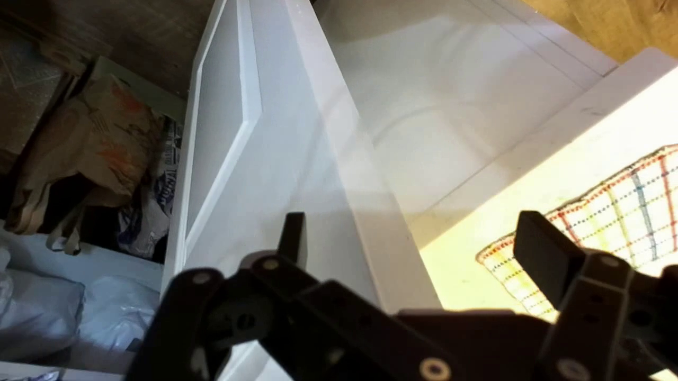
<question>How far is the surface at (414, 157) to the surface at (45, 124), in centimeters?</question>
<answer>About 86.6cm</answer>
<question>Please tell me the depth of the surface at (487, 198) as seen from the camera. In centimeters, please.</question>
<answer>About 49.5cm</answer>
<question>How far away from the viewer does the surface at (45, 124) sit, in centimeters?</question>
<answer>About 91.1cm</answer>
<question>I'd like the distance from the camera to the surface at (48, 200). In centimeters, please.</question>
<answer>About 79.3cm</answer>
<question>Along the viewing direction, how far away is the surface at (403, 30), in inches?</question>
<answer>About 28.2in</answer>
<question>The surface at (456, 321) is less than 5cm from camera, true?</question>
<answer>No</answer>
